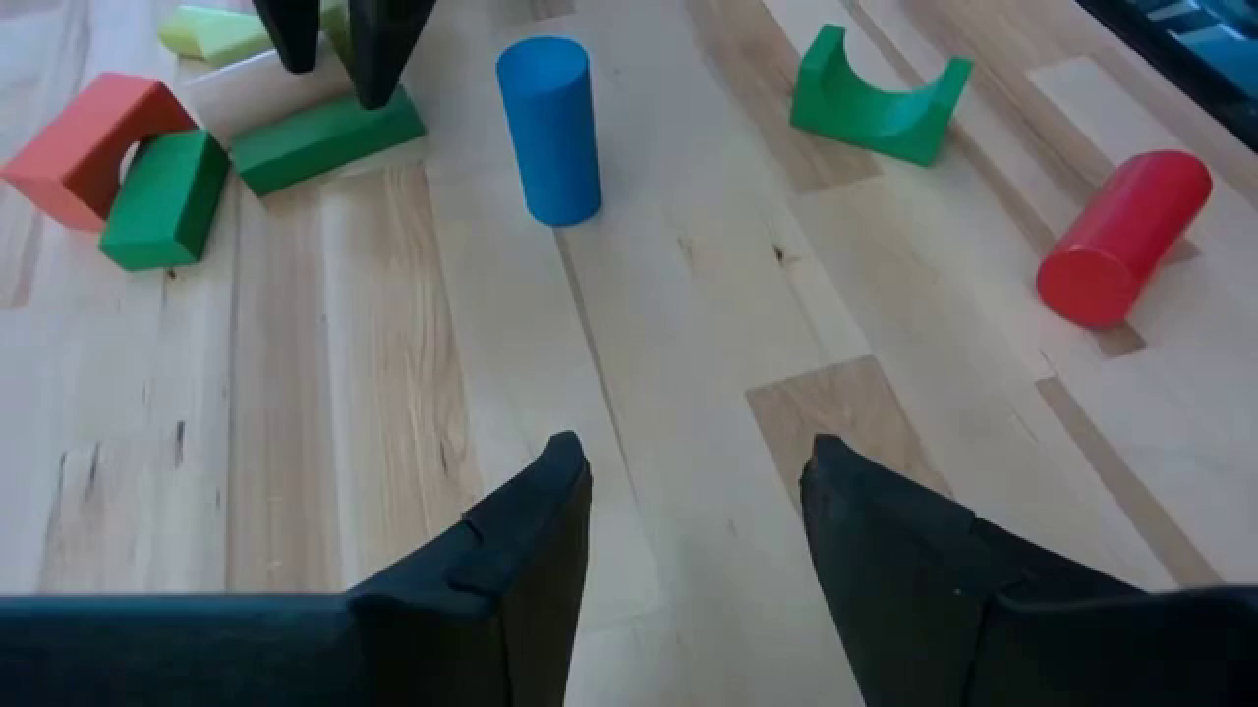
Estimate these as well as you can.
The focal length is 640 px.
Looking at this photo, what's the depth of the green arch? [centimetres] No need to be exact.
26
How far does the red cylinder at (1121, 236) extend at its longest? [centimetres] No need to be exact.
7
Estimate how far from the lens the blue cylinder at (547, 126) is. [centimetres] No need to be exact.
21
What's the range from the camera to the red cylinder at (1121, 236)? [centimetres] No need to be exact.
20
